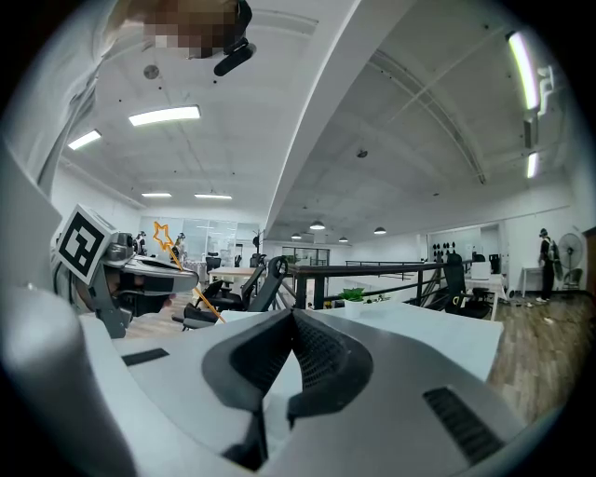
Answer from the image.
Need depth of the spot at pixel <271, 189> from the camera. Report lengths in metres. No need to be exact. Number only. 4.72
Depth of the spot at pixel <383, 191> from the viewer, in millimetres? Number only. 4191
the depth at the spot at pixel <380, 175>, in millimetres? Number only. 3472
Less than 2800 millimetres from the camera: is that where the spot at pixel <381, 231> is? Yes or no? no
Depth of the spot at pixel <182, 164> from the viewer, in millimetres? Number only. 3181
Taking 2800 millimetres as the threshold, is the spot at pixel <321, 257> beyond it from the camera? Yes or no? yes
